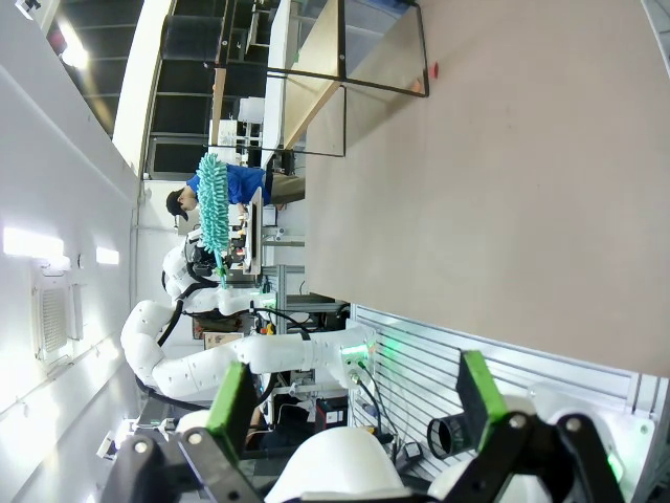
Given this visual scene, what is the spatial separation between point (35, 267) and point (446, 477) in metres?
2.984

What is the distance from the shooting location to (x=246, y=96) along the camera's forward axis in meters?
5.024

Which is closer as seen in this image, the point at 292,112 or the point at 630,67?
the point at 630,67

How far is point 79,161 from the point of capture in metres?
2.970

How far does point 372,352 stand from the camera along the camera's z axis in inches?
42.83

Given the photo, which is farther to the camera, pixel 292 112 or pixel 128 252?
pixel 128 252

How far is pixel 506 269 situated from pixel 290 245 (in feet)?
9.761

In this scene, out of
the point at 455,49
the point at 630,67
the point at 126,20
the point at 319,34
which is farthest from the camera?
the point at 126,20

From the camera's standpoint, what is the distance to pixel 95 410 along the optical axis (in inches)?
127.92

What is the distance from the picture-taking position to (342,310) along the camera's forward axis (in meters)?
2.601

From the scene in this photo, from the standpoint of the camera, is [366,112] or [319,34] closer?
[319,34]

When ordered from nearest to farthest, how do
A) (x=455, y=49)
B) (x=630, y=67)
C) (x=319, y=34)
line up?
(x=630, y=67), (x=455, y=49), (x=319, y=34)

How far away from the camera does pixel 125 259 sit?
4.916 metres

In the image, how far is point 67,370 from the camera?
2616mm

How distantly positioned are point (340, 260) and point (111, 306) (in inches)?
172.30

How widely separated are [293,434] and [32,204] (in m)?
2.557

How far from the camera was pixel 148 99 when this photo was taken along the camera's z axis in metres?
4.953

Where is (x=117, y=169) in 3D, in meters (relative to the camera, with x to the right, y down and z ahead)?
(-2.828, -1.163, 4.246)

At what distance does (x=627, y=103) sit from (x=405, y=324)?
74.2 centimetres

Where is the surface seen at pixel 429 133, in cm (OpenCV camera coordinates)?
(15.3, -20.4, 58.1)

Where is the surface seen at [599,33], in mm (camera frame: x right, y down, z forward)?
(265, -227, 263)

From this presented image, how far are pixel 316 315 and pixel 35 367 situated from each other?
2.282 m

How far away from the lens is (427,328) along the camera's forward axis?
82.5cm
